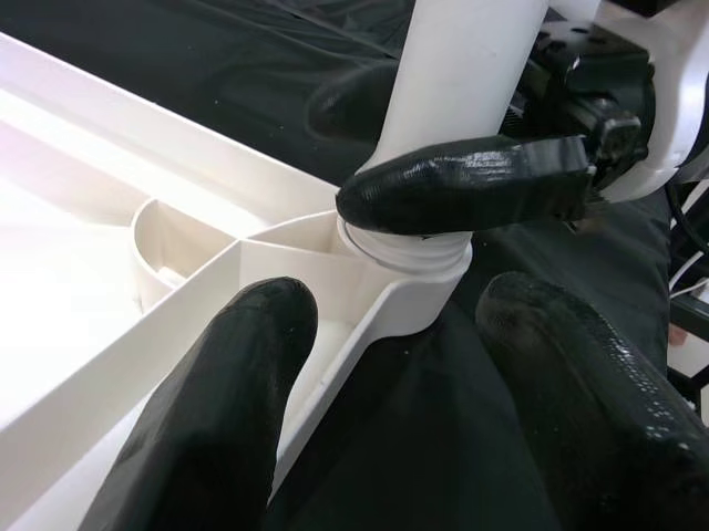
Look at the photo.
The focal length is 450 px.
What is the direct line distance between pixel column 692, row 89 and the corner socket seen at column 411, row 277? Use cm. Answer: My estimate is 11.0 centimetres.
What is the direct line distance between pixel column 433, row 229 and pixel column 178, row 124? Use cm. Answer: My estimate is 14.1 centimetres.
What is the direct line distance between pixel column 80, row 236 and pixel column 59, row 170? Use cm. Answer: My estimate is 3.8 centimetres.
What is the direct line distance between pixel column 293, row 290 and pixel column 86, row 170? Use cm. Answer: My estimate is 17.0 centimetres.
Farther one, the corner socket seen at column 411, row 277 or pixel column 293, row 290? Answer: Probably the corner socket seen at column 411, row 277.
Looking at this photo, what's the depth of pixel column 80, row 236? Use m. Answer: About 0.201 metres.
